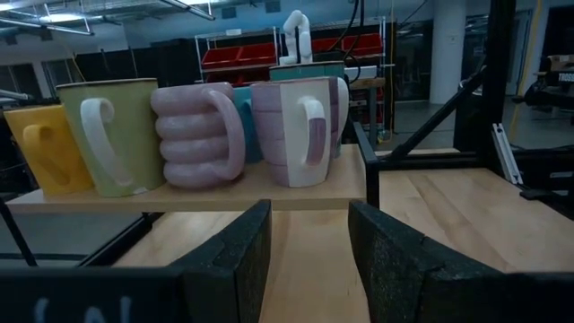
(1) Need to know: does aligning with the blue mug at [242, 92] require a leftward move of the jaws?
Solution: Yep
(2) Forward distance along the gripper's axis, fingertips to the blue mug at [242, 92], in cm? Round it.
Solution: Roughly 27 cm
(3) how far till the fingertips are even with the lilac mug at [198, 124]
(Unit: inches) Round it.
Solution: Roughly 7 in
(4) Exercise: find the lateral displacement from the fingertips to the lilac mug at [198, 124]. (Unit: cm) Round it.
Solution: Left: 10 cm
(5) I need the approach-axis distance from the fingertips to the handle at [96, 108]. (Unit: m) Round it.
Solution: Roughly 0.16 m
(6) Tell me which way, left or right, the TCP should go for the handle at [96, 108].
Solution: Left
